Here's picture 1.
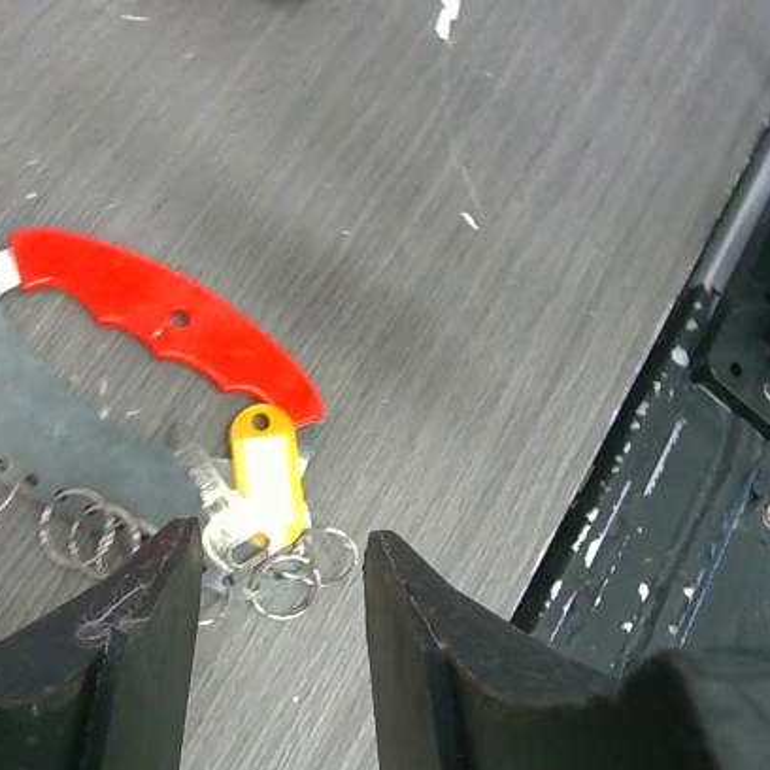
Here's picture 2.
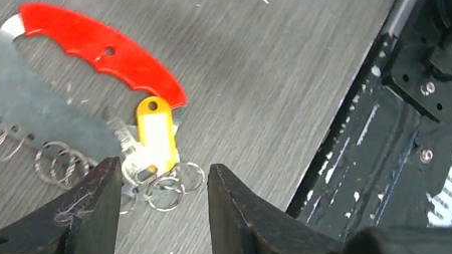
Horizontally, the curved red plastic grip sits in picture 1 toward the left.
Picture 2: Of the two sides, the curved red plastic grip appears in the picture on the left.
